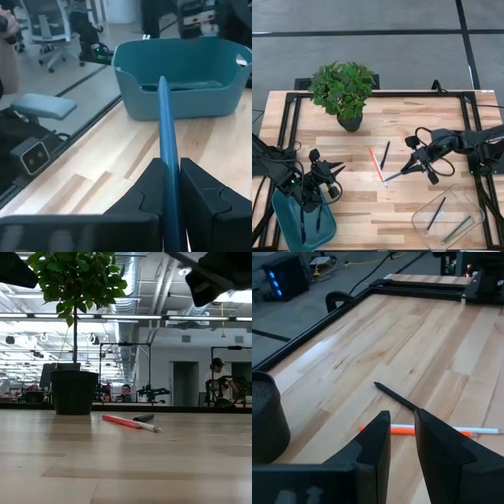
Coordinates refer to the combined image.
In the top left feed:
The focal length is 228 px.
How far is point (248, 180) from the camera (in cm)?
35.1
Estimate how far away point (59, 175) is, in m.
0.379
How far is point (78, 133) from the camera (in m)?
0.461
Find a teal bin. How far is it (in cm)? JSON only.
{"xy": [183, 77], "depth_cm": 58.6}
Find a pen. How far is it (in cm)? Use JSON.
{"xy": [164, 118], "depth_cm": 13.0}
